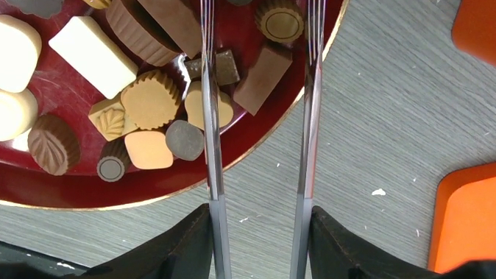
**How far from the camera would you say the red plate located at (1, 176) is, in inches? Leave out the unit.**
7.8

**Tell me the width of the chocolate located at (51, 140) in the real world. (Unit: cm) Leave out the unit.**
2.7

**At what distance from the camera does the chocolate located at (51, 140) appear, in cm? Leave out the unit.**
18.1

